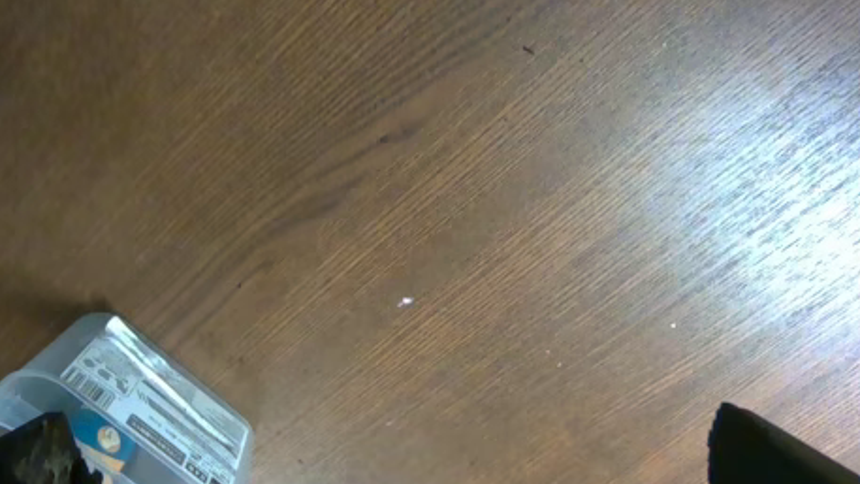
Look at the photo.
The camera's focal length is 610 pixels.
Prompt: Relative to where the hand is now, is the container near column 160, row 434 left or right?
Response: left

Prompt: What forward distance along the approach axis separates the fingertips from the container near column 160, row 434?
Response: 13.5 centimetres

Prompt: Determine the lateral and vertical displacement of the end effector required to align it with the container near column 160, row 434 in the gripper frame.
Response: 9.4 centimetres to the left, 12.6 centimetres down

